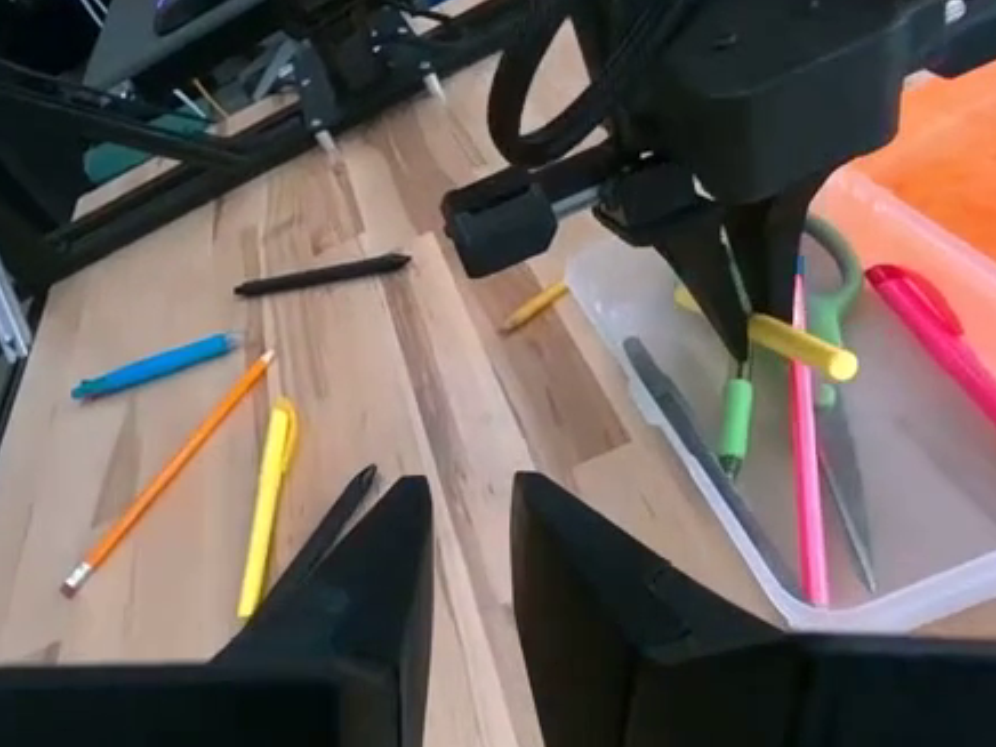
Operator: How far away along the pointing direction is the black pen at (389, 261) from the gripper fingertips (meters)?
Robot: 0.388 meters
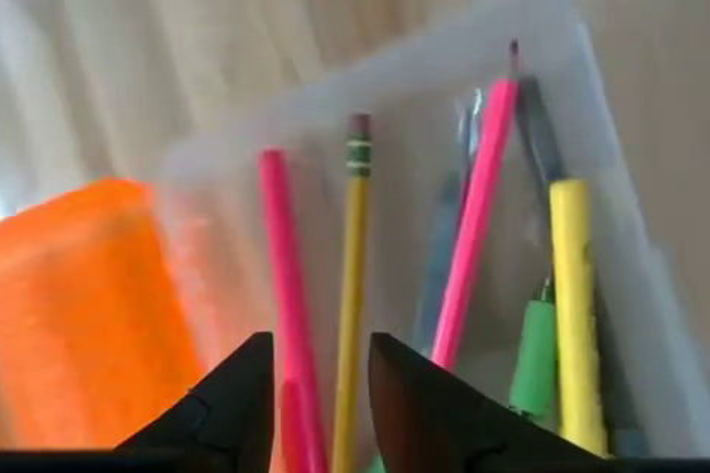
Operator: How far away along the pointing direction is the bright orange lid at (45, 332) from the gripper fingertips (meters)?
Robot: 0.102 meters
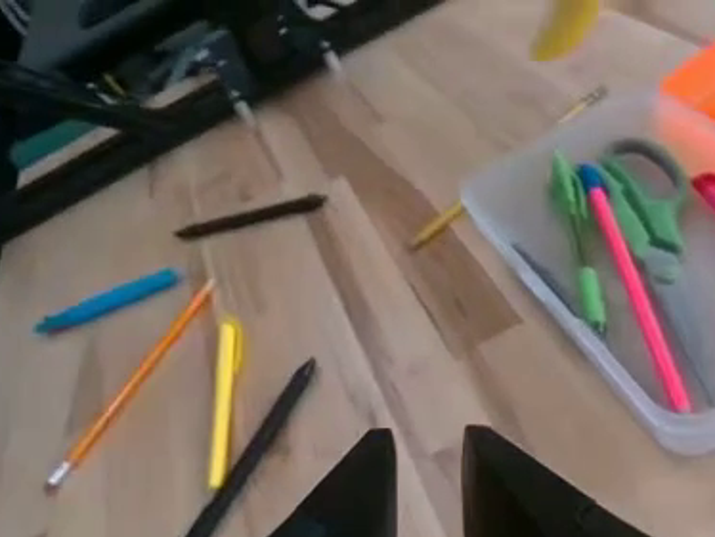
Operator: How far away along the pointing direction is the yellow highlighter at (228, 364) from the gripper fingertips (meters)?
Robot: 0.273 meters
